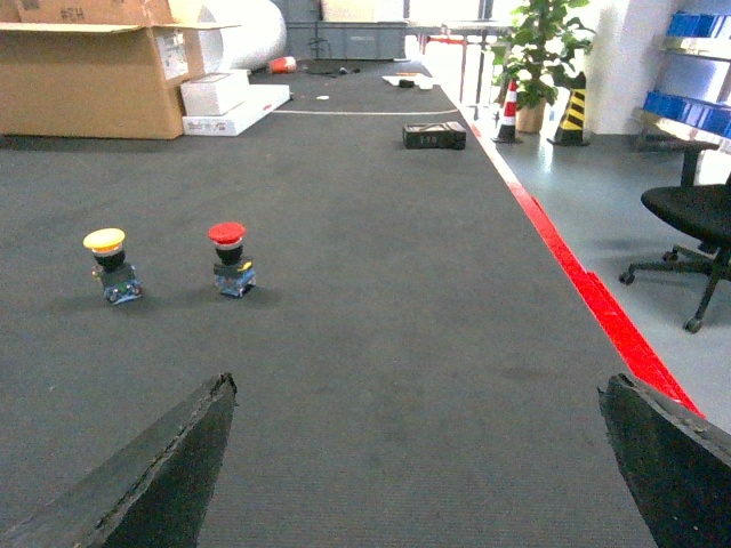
Say the depth of the surface at (x=109, y=277).
Answer: 49.6 centimeters
Based on this photo, what's the distance between the surface at (x=17, y=235) and the surface at (x=339, y=117)?
Answer: 94.4 centimeters
From the camera's viewpoint, is the surface at (x=344, y=467) closer in than the surface at (x=339, y=117)? Yes or no?
Answer: yes
The surface at (x=304, y=409) or the surface at (x=201, y=260), which one's closer?
Answer: the surface at (x=304, y=409)
Compute the depth of the surface at (x=17, y=235) in camera coordinates.
Answer: 67.7 centimeters
Tell me the distance from the viewpoint to the surface at (x=420, y=233).
Answer: 69.9 centimeters
The surface at (x=420, y=233) to the surface at (x=304, y=409), how far?
Answer: 38.5 centimeters
How much is the distance from the surface at (x=109, y=277) to the surface at (x=344, y=467)?
Answer: 33.9 centimeters
